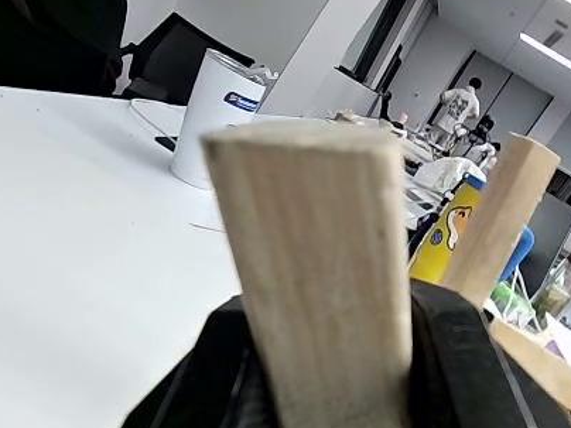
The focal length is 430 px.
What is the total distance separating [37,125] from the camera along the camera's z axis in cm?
55.2

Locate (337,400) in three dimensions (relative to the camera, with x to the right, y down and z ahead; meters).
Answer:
(0.008, 0.029, 0.064)

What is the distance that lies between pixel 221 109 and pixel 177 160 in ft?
0.30

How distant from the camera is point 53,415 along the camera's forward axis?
0.766ft

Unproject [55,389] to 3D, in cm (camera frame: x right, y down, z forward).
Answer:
(-12.8, 9.9, 25.0)

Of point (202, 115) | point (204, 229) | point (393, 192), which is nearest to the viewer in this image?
point (393, 192)

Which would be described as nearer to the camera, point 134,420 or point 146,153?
point 134,420

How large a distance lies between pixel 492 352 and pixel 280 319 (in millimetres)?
31

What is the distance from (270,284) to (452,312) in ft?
0.10

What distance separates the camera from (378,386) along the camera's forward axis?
0.06m

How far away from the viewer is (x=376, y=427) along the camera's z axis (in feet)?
0.21

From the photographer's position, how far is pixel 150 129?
0.72 m

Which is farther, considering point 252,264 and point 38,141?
point 38,141

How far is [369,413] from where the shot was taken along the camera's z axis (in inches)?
2.53

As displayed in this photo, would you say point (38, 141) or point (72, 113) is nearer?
point (38, 141)

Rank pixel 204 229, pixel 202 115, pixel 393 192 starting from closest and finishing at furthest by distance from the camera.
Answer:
1. pixel 393 192
2. pixel 204 229
3. pixel 202 115

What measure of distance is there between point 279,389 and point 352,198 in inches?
1.29

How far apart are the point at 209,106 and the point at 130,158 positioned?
122 mm

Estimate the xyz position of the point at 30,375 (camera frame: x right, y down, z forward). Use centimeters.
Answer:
(-14.2, 9.1, 25.2)

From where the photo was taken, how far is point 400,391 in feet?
0.20

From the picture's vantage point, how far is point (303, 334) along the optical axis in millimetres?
61

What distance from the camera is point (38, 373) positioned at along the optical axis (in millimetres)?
255
